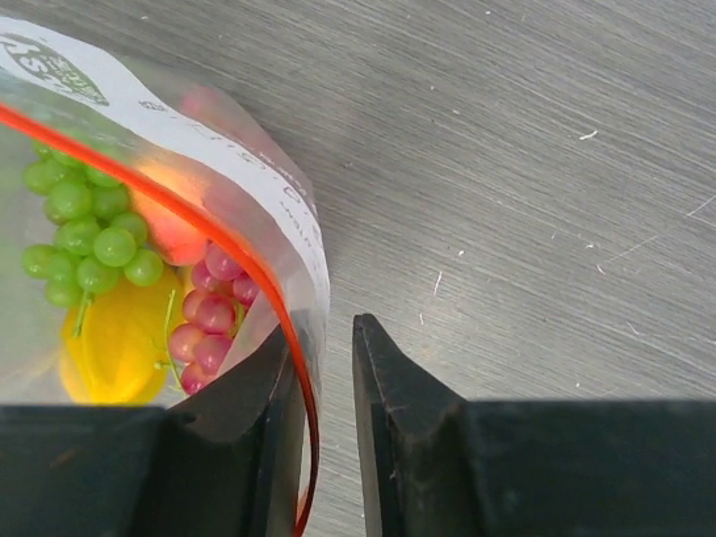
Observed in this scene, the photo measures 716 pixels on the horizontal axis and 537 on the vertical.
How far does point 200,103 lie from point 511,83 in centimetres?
19.9

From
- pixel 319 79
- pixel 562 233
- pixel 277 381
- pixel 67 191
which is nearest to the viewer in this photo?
pixel 277 381

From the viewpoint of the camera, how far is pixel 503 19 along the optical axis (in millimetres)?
326

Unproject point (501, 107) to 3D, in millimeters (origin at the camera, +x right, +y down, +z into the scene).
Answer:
(92, -104, 334)

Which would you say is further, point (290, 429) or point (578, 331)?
point (578, 331)

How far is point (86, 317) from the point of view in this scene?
0.24 m

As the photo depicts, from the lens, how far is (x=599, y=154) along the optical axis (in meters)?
0.34

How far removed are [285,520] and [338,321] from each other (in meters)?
0.25

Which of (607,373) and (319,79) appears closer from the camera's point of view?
(319,79)

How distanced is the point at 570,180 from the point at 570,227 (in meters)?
0.03

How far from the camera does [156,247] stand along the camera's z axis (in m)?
0.25

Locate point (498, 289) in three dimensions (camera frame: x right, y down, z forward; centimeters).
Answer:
(9.4, 1.4, 35.1)

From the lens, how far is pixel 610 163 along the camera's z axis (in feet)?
1.13

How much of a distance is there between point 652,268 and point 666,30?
0.15m

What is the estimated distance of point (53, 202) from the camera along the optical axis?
0.23m

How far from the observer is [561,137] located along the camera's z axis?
33.9cm

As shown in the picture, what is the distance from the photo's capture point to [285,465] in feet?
0.32

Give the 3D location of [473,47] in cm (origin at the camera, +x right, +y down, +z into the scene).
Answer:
(7.3, -14.0, 32.7)

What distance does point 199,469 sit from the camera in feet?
0.16

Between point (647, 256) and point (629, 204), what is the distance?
38 mm

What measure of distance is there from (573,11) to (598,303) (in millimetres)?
192

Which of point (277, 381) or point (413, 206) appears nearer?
point (277, 381)

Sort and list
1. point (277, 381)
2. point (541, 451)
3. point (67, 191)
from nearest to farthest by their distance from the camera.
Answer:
1. point (541, 451)
2. point (277, 381)
3. point (67, 191)
